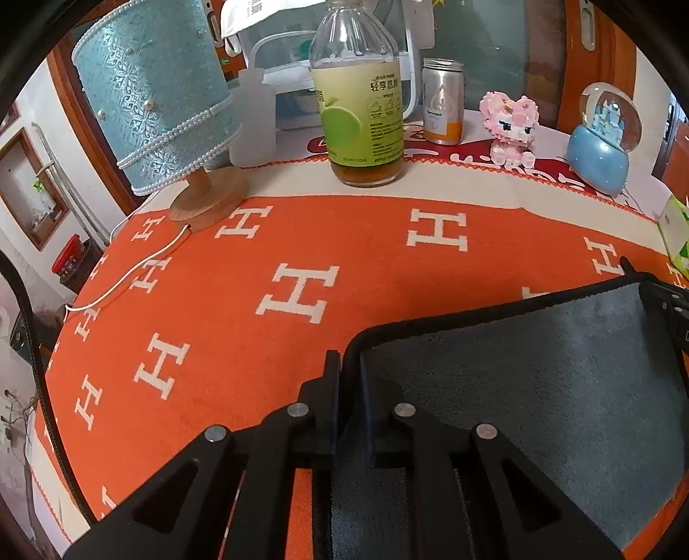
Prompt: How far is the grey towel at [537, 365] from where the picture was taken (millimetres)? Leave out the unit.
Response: 110

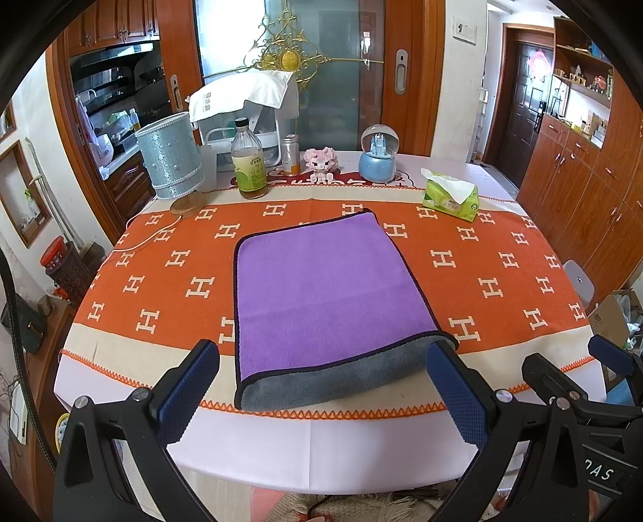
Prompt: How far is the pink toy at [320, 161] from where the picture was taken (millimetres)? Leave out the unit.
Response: 590

